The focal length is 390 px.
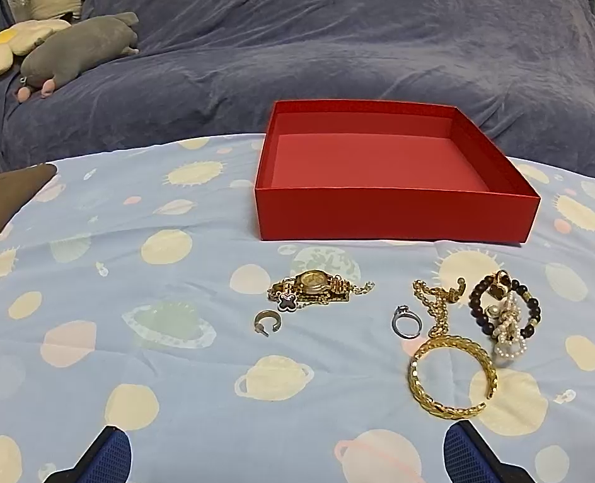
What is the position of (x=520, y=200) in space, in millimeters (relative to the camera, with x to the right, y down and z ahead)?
(185, -42, 290)

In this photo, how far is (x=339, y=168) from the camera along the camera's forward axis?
428 mm

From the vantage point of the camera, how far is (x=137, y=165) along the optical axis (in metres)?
0.458

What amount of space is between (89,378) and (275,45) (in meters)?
1.088

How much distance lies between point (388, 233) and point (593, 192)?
35.9cm

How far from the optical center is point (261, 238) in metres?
0.326

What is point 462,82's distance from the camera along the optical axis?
84.6 centimetres

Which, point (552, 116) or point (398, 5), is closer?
point (552, 116)

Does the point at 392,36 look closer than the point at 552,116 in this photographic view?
No

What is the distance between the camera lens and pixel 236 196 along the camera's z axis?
0.385 meters

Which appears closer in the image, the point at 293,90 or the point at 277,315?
the point at 277,315

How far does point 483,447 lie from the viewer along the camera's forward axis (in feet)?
0.274

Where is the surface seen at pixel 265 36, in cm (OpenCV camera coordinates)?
(-9.5, -65.8, 111.8)

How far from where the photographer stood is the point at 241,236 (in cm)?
33.1

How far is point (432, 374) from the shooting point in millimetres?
218

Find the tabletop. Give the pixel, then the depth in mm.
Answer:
(186, 402), 205 mm

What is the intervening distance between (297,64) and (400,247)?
726mm

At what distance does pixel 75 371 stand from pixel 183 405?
0.284 feet
